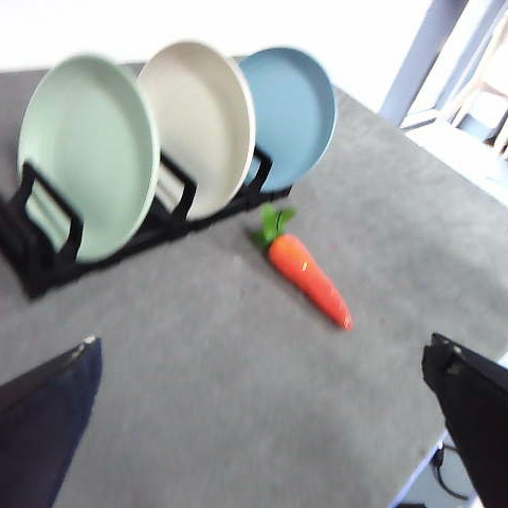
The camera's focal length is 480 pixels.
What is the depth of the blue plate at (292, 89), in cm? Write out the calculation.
True size ≈ 18.1 cm
Opposite edges: (281, 47), (304, 172)
Apparent size = √((304 - 281)² + (172 - 47)²) = 127 px
Depth = focal length · true size / apparent size = 480 · 18.1 / 127 = 68.4 cm
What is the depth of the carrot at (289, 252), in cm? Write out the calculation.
True size ≈ 14.6 cm
Opposite edges: (264, 207), (322, 311)
Apparent size = √((322 - 264)² + (311 - 207)²) = 119 px
Depth = focal length · true size / apparent size = 480 · 14.6 / 119 = 58.9 cm
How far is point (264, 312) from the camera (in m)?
0.548
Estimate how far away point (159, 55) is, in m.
0.556
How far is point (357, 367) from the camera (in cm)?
53.3
